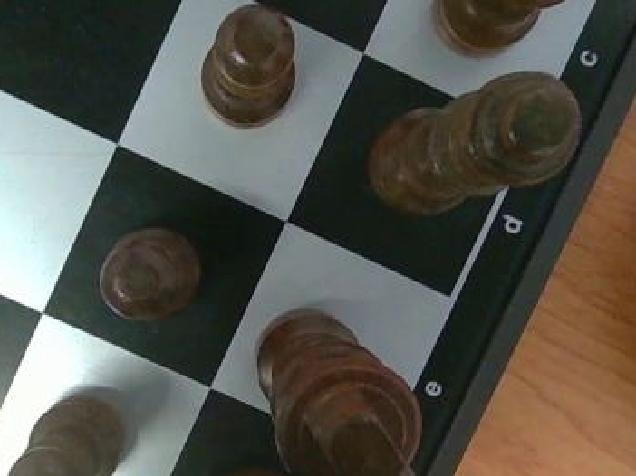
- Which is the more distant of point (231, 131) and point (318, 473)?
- Point (231, 131).
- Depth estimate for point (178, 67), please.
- 12.1 cm.
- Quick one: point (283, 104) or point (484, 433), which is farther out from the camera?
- Point (484, 433).
